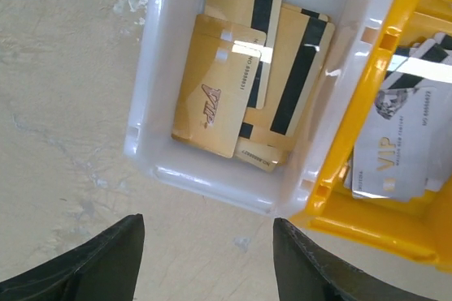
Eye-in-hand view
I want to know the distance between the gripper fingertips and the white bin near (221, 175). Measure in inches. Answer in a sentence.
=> The straight-line distance between the gripper tips and the white bin near (221, 175) is 4.9in.
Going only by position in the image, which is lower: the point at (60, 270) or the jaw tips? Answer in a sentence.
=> The point at (60, 270) is lower in the image.
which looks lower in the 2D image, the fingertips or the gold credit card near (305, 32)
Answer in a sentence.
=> In the 2D image, the fingertips appear lower than the gold credit card near (305, 32).
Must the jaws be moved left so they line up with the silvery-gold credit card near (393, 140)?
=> Nope
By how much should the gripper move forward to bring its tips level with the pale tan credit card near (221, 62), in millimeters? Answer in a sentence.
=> Along where the gripper points, the separation between its tips and the pale tan credit card near (221, 62) is 151mm.
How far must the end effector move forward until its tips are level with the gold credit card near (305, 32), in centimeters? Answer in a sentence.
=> Along the gripper's pointing direction, the gold credit card near (305, 32) lies ahead of the fingertips by 15.2cm.
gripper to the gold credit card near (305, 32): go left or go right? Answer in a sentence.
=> To grasp the gold credit card near (305, 32), the jaws have to slide right.
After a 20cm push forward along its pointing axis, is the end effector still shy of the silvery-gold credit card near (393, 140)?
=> Nope
